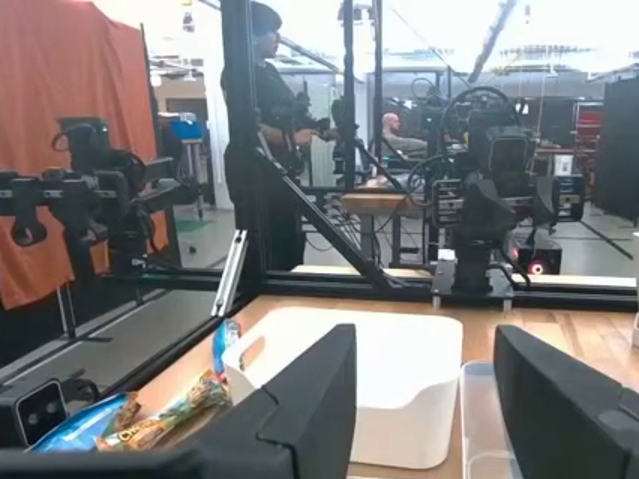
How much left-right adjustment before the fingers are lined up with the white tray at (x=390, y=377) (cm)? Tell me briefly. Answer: From here, 1.0 centimetres to the left.
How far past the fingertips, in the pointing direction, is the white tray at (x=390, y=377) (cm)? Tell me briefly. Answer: 34.0 centimetres ahead.
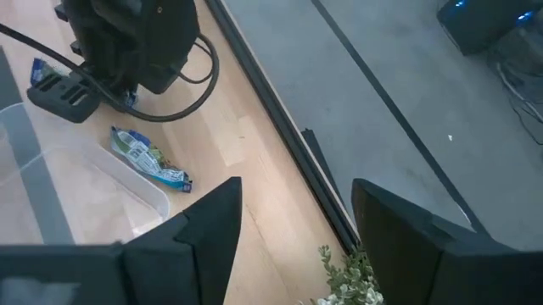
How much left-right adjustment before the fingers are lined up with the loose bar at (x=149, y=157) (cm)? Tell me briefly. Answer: From here, 16.8 centimetres to the left.
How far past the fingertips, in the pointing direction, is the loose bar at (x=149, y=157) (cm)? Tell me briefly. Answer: 23.7 centimetres ahead.
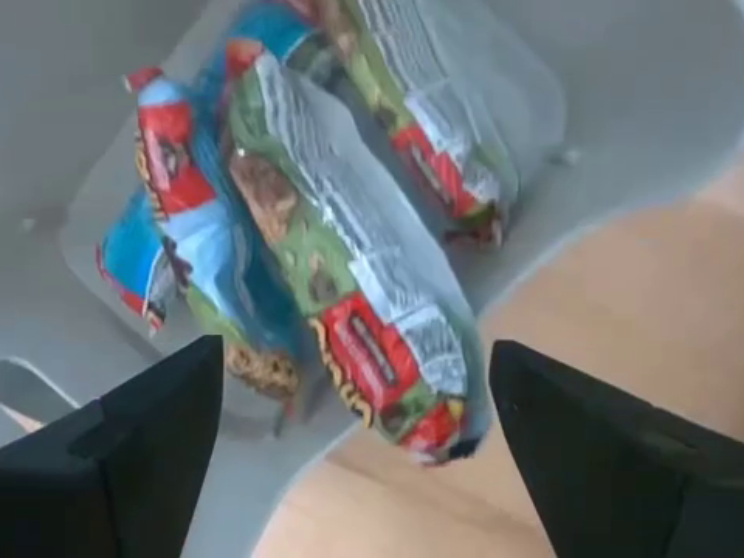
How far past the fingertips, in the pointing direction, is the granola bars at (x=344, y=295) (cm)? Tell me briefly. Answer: 1.9 centimetres ahead.
